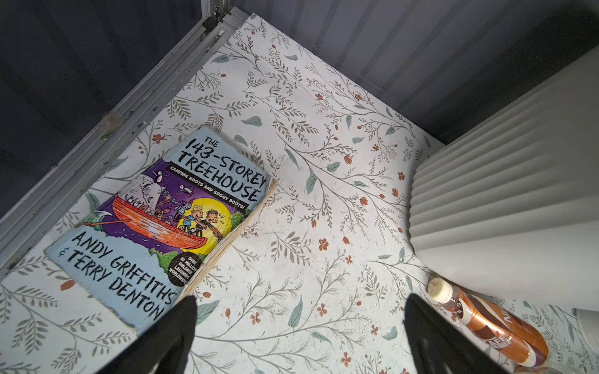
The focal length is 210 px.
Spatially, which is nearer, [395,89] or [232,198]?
[232,198]

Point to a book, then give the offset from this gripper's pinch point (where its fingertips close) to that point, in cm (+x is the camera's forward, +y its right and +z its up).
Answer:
(162,220), offset (13.4, -14.9, 1.7)

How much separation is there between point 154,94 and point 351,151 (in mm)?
328

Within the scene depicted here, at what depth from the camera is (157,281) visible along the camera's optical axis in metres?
0.21

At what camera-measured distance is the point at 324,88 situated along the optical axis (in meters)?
0.41

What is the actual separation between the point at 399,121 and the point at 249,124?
324mm

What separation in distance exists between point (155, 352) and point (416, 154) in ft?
1.60

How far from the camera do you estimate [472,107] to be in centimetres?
43.1

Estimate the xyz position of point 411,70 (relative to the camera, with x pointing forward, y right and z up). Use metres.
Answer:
(0.417, 0.221, 0.216)

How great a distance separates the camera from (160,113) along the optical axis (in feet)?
0.95

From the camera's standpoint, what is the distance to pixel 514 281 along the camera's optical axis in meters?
0.24

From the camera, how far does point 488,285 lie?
0.29 m

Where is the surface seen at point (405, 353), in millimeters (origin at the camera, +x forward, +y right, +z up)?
(298, 150, -221)

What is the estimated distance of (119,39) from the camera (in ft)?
0.92

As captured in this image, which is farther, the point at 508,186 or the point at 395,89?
the point at 395,89

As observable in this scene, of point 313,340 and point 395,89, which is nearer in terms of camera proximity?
point 313,340

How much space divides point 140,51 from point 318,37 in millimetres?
315

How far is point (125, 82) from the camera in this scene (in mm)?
320
